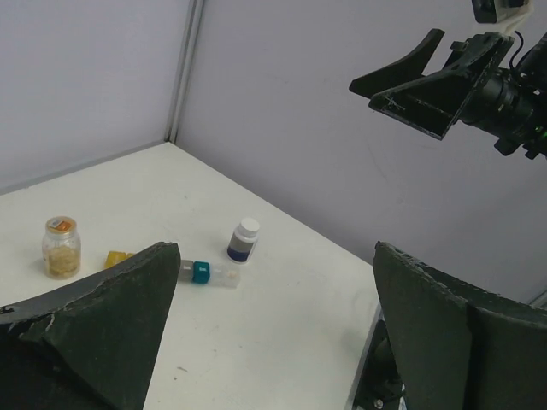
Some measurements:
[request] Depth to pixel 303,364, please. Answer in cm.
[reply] ~55 cm
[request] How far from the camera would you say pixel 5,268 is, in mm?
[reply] ~502 mm
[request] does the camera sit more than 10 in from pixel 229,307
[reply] yes
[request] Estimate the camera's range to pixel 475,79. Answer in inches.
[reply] ~12 in
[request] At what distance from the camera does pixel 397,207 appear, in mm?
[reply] ~799 mm
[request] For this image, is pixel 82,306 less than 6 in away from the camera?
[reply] yes
